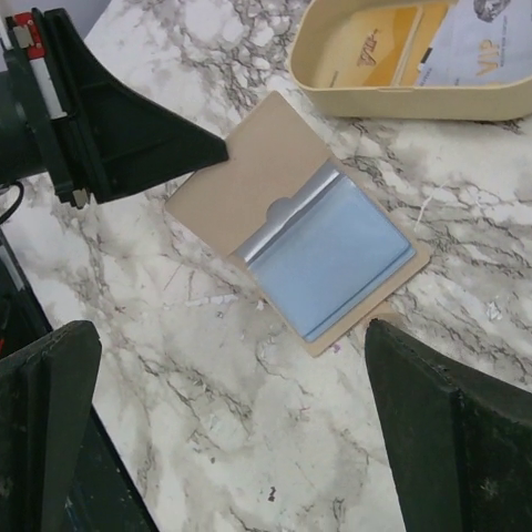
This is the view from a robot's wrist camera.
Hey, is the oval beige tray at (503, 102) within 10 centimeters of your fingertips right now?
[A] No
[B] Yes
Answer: A
